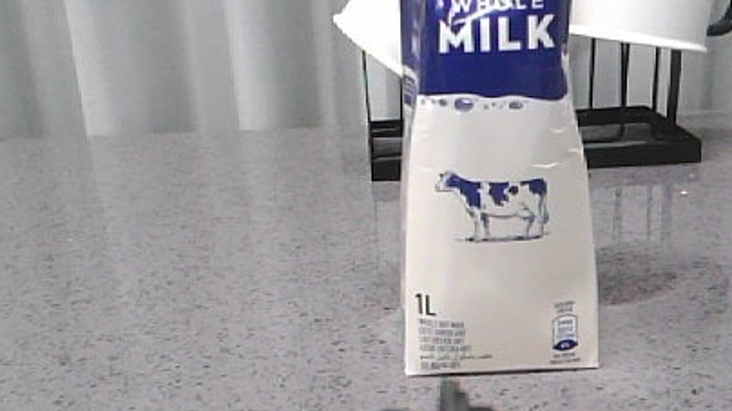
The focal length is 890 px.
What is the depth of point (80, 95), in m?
0.77
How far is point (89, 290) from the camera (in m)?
0.44
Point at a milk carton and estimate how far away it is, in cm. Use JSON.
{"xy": [497, 221], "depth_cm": 30.7}
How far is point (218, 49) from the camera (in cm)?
76.5
